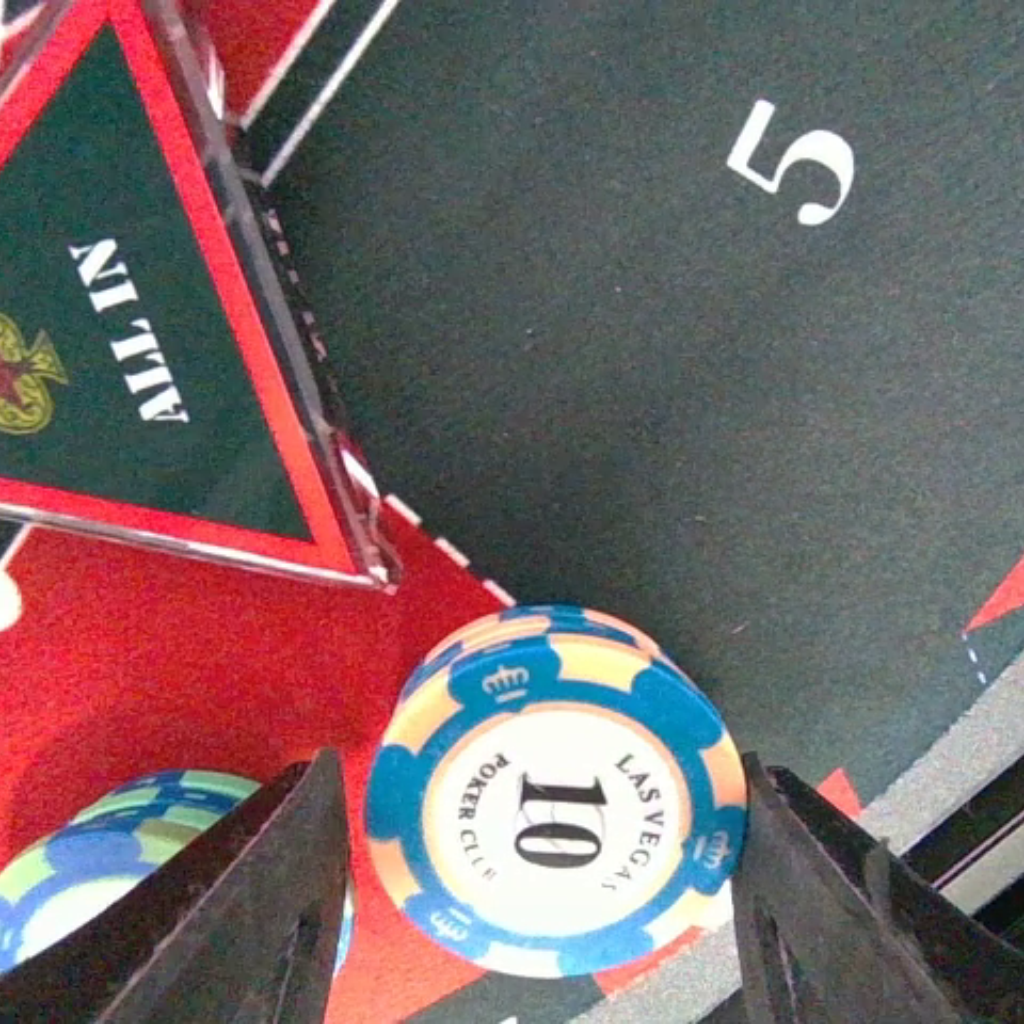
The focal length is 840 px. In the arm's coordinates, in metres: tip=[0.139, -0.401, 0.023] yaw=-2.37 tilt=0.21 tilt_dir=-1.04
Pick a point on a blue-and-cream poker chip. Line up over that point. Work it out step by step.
Blue-and-cream poker chip: at (560, 788)
Where the gripper would land: (541, 806)
Gap right in the image ≈ 0.002 m
Gap up in the image ≈ 0.008 m
Image right, in the arm's axes = (cos(yaw), sin(yaw)) = (cos(-2.37), sin(-2.37)) = (-0.717, -0.697)
Image up, in the arm's axes = (-sin(yaw), cos(yaw)) = (0.697, -0.717)
Move = gap right × image right + gap up × image up = 0.002 × (-0.717, -0.697) + 0.008 × (0.697, -0.717) = (0.004, -0.007) m
New position = tip + move = (0.139, -0.401) + (0.004, -0.007) = (0.143, -0.408) m
Distance to move = √(0.004² + (-0.007)²) = 0.008 m
Already lined up (within 0.02 m)? 0.008 < 0.02, so yes
